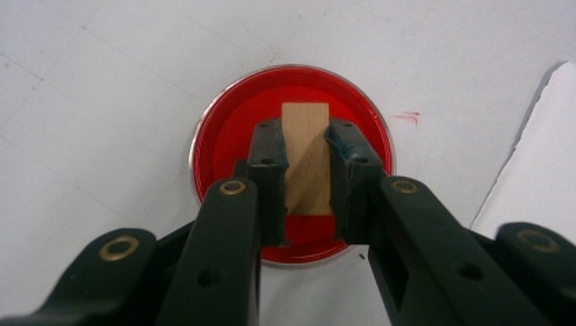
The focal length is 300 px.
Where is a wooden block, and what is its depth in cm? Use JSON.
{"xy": [309, 136], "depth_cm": 9.8}
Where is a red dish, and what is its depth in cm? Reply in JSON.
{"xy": [224, 129], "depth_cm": 11.5}
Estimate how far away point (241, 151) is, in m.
0.115
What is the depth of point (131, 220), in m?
0.123
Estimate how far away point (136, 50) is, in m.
0.133
